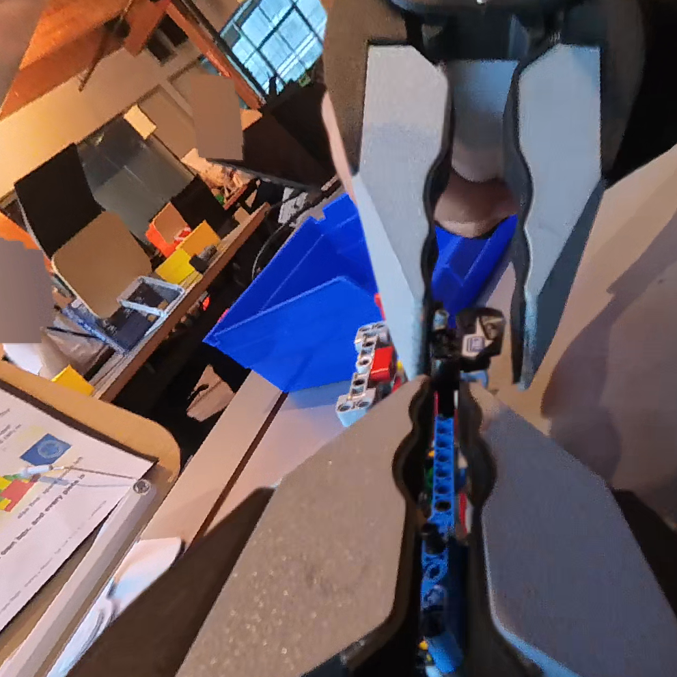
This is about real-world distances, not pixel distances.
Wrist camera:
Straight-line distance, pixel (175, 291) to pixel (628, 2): 208.5 centimeters.
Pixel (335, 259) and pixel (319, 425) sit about 27.3 centimeters from each other.
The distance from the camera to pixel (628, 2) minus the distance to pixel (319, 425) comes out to -35.2 centimeters.
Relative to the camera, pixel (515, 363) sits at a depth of 15.3 centimeters.
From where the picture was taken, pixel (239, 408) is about 75.0 centimeters away.
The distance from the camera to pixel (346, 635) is 6.6 centimeters.
